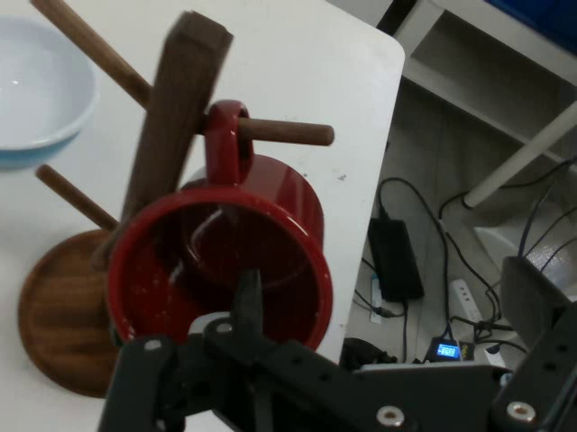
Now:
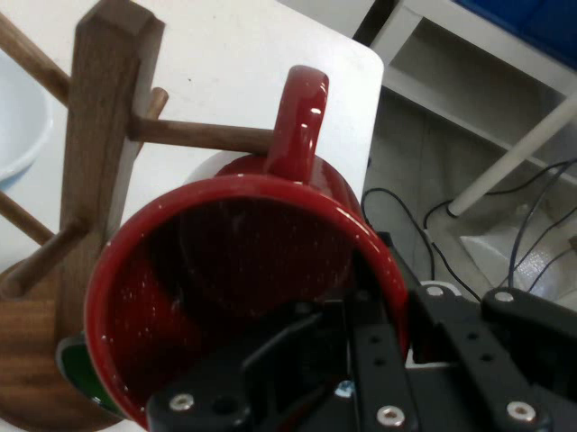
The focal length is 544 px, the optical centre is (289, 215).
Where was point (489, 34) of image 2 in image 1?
[510, 28]
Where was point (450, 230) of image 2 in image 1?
[464, 221]
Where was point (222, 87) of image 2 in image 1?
[251, 70]
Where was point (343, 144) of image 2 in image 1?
[364, 127]
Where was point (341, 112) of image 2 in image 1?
[363, 97]
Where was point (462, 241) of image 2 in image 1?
[476, 232]
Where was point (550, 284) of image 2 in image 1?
[563, 277]
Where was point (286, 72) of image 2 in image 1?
[311, 57]
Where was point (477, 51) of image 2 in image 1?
[498, 45]
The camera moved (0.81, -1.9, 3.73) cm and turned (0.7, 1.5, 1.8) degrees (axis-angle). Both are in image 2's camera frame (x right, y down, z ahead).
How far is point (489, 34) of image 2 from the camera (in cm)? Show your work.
Match in image 1: (510, 28)
Lens distortion: small
With the camera's turn undone = (510, 28) rotated by (-0.7, -1.5, -1.8) degrees = (487, 31)
Shift in y = 31 - 34 = -3 px, too small to triangulate
Depth by eye ≈ 116.3 cm
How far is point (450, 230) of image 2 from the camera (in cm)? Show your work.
Match in image 1: (464, 221)
Lens distortion: small
With the camera's turn undone = (464, 221) rotated by (-0.7, -1.5, -1.8) degrees = (449, 222)
Shift in y = 222 - 230 = -8 px, too small to triangulate
Depth by eye ≈ 147.3 cm
